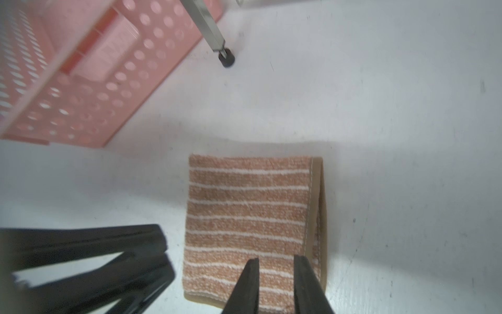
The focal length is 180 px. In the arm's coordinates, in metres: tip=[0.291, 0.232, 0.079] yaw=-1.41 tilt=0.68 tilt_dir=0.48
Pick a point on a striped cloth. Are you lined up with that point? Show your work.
Striped cloth: at (257, 214)
Where the gripper would land if lowered straight down: (275, 236)
Gap right in the image ≈ -0.018 m
Gap up in the image ≈ 0.017 m
Image right, in the arm's axes = (cos(yaw), sin(yaw)) = (cos(-1.41), sin(-1.41)) = (0.160, -0.987)
Image up, in the arm's axes = (-sin(yaw), cos(yaw)) = (0.987, 0.160)
Move = gap right · image right + gap up · image up = -0.018 · (0.160, -0.987) + 0.017 · (0.987, 0.160) = (0.014, 0.020) m
Goal = tip + move = (0.291, 0.232) + (0.014, 0.020) = (0.305, 0.252) m
Distance to move = √(0.014² + 0.020²) = 0.024 m
Lined up (within 0.02 m)? 0.024 ≥ 0.02, so no
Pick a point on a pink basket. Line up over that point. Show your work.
Pink basket: at (89, 54)
Where the gripper would land if lowered straight down: (275, 236)
Gap right in the image ≈ -0.158 m
Gap up in the image ≈ 0.148 m
Image right, in the arm's axes = (cos(yaw), sin(yaw)) = (cos(-1.41), sin(-1.41)) = (0.160, -0.987)
Image up, in the arm's axes = (-sin(yaw), cos(yaw)) = (0.987, 0.160)
Move = gap right · image right + gap up · image up = -0.158 · (0.160, -0.987) + 0.148 · (0.987, 0.160) = (0.121, 0.180) m
Goal = tip + move = (0.291, 0.232) + (0.121, 0.180) = (0.412, 0.412) m
Distance to move = √(0.121² + 0.180²) = 0.217 m
Lined up already (within 0.02 m)? 0.217 ≥ 0.02, so no
